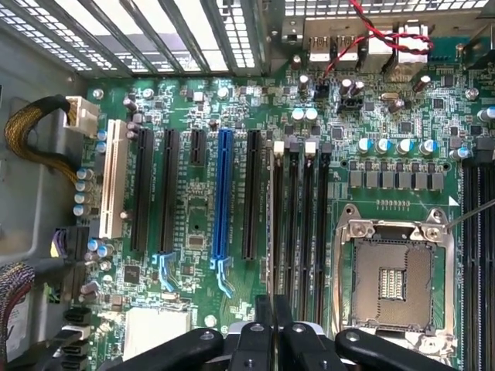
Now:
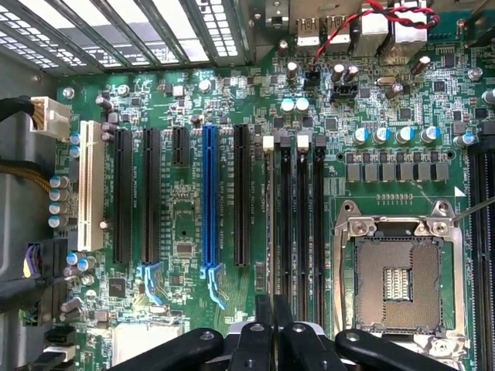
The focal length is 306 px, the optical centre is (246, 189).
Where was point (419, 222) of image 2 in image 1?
[415, 228]
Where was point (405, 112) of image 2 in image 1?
[406, 125]
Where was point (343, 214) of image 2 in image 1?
[345, 216]
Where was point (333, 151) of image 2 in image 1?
[338, 158]
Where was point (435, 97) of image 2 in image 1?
[434, 113]
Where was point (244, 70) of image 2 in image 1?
[260, 81]
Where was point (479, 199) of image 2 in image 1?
[471, 208]
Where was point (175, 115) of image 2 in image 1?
[194, 118]
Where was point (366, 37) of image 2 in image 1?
[372, 56]
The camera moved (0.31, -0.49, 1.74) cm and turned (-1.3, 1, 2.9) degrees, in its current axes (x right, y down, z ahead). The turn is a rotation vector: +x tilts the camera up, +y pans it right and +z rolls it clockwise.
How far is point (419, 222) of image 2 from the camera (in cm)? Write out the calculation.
In image 1: (415, 228)
Lens distortion: small
With the camera's turn undone = (415, 228) rotated by (1.3, -1, -2.9) degrees = (409, 212)
Parallax in x = 409 - 419 = -10 px
Pixels from centre = 409 - 246 = 163 px
Depth = (focal length * move right - pixels from centre * move ahead) / parallax = (306 * 0.31 - 163 * 1.74) / (-10) = (94.86 - 283.62) / (-10) = -188.76 / (-10) = 18.9 cm
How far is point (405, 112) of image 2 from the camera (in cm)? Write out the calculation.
In image 1: (406, 125)
Lens distortion: small
With the camera's turn undone = (406, 125) rotated by (1.3, -1, -2.9) degrees = (396, 110)
Parallax in x = 396 - 405 = -9 px, too small to triangulate
Estimated depth: about 19.1 cm
